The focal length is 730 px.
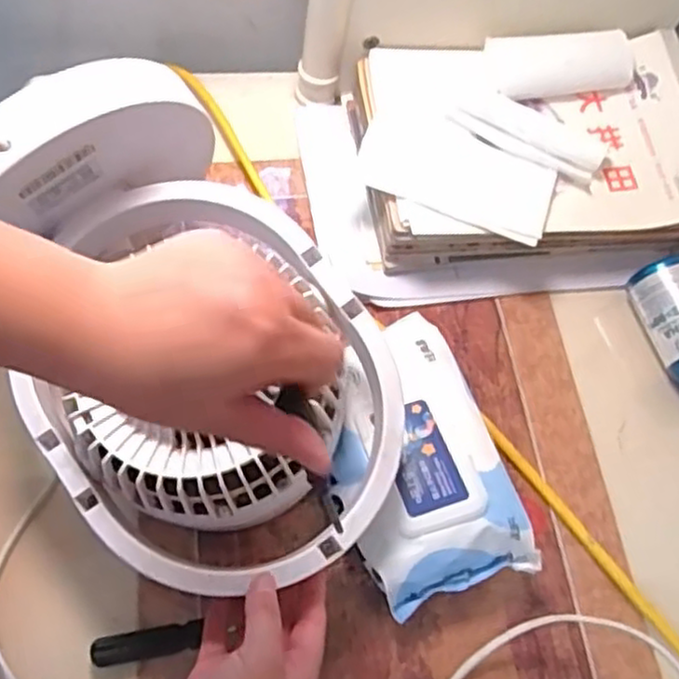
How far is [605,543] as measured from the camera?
54.8cm

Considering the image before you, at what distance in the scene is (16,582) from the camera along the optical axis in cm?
48.0

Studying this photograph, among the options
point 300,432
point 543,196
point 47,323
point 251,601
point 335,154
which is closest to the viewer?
point 47,323

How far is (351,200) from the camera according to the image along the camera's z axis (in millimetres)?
647

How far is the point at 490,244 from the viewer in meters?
0.613

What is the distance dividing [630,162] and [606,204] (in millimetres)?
52

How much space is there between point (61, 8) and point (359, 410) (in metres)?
0.456

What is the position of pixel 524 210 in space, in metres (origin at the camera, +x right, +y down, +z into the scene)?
(0.145, -0.102, 0.590)

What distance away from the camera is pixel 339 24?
0.632 metres

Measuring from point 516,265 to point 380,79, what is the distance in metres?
0.200

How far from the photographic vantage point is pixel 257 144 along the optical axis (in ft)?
2.384

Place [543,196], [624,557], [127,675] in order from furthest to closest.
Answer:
[543,196], [624,557], [127,675]

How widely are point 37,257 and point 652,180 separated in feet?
1.714

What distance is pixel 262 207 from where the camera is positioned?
18.55 inches

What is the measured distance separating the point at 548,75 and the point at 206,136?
31.9 centimetres

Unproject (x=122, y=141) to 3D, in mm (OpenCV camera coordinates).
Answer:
(-134, -123, 435)

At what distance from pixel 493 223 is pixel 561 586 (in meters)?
0.266

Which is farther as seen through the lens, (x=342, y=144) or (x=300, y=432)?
(x=342, y=144)

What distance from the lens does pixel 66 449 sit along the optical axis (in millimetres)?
431

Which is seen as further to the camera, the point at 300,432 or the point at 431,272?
the point at 431,272

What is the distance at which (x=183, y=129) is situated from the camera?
0.467m

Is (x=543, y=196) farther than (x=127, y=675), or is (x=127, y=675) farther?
(x=543, y=196)

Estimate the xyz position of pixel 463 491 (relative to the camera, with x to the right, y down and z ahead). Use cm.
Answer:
(7.9, 9.8, 48.7)
